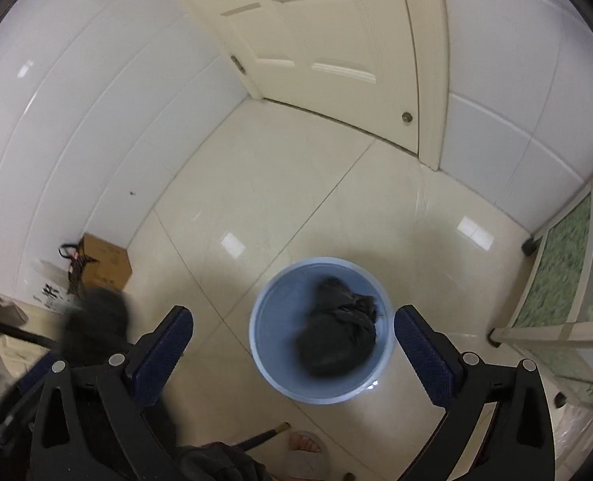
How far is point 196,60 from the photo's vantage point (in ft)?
2.527

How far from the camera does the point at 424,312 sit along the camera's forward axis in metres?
0.517

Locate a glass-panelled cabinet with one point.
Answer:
[564, 286]

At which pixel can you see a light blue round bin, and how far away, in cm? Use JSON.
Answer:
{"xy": [266, 356], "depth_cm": 38.7}

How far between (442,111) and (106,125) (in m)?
1.142

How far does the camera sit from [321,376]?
17.18 inches

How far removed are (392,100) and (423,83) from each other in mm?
139

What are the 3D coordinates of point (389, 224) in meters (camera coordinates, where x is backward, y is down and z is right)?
(-0.625, -0.044, 0.254)

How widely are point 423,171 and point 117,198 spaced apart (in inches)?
48.84

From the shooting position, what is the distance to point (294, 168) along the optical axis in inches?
31.68

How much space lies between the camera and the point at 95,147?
0.686 meters

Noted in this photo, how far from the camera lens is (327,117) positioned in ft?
2.732

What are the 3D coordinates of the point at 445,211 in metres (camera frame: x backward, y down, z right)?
(-0.571, -0.078, 0.409)

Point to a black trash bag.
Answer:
[336, 340]

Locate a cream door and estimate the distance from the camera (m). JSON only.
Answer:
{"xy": [329, 49], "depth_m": 0.489}

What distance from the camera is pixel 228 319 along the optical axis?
0.702m

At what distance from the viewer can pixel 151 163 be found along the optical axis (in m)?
0.937

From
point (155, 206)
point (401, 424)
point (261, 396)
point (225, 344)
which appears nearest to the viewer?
point (401, 424)

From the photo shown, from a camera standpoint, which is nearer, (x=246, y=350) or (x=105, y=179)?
(x=246, y=350)

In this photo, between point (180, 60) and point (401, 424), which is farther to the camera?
point (180, 60)

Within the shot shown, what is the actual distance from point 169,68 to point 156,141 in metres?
0.344
